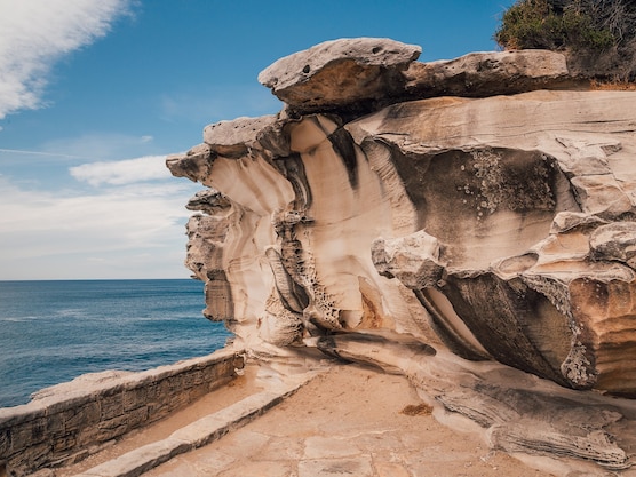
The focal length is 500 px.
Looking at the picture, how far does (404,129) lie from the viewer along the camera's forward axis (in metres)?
5.36

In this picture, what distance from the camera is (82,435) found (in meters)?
6.24

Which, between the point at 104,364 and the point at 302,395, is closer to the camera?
the point at 302,395

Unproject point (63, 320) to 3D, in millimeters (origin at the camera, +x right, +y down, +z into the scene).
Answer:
(-23959, 7745, 46948)

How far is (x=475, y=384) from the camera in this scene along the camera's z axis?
17.8ft

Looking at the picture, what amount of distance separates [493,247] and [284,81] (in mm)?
2946

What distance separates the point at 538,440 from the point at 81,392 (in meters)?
5.28

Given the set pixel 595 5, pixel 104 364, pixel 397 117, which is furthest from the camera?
pixel 104 364

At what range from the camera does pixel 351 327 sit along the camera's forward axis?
24.9 ft

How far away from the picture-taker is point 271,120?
7096mm

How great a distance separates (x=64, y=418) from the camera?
6017mm

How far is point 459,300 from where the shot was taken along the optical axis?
4.84 metres

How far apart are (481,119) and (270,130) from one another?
3080mm

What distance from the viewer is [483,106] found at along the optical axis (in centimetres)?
484

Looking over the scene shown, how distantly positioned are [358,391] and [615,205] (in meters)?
4.16

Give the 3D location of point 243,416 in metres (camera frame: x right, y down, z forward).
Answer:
(-0.83, 1.98, 5.55)

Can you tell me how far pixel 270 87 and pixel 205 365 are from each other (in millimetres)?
4899

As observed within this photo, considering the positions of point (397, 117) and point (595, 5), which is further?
point (595, 5)

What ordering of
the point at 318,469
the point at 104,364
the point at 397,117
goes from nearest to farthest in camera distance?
the point at 318,469 < the point at 397,117 < the point at 104,364

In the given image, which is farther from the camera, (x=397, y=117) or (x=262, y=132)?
(x=262, y=132)

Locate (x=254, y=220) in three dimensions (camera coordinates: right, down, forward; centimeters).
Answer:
(-124, -36, 976)

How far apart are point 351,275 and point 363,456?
318 centimetres

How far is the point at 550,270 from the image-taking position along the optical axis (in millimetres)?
3758
